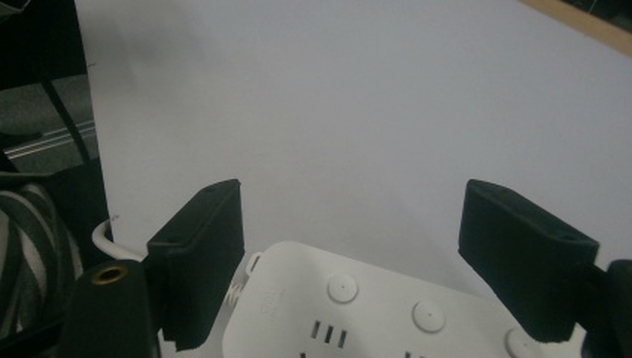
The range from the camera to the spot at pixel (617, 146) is 26.7 centimeters.
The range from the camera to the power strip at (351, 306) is 15.5 centimeters.
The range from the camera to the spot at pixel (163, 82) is 30.9 centimeters.
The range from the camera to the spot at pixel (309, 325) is 15.0 centimeters.
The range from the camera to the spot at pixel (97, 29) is 36.8 centimeters.
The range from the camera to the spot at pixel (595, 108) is 29.6 centimeters.
